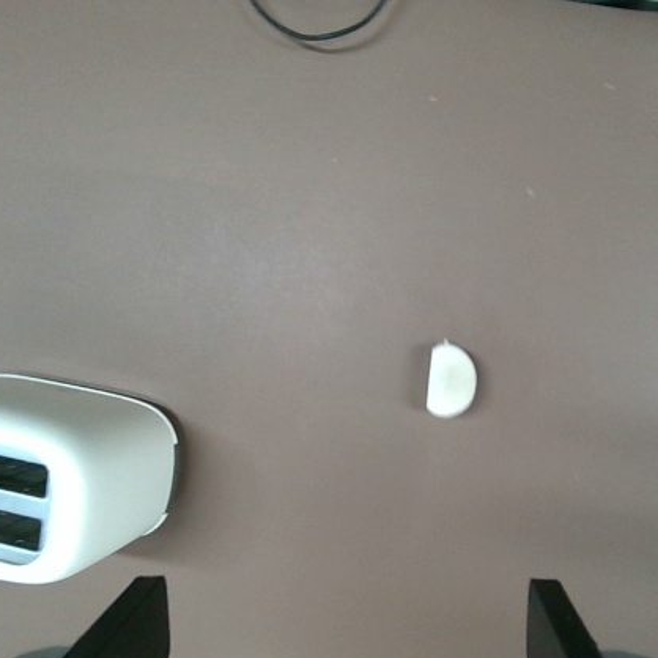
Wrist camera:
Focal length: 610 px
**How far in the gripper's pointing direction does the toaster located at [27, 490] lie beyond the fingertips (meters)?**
Approx. 0.293 m.

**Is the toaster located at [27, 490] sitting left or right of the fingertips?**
My answer: left.

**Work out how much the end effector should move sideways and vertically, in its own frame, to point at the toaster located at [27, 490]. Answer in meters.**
You'd move 0.263 m left and 0.044 m down.

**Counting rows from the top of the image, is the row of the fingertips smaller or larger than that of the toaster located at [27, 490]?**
The row number is larger for the fingertips.

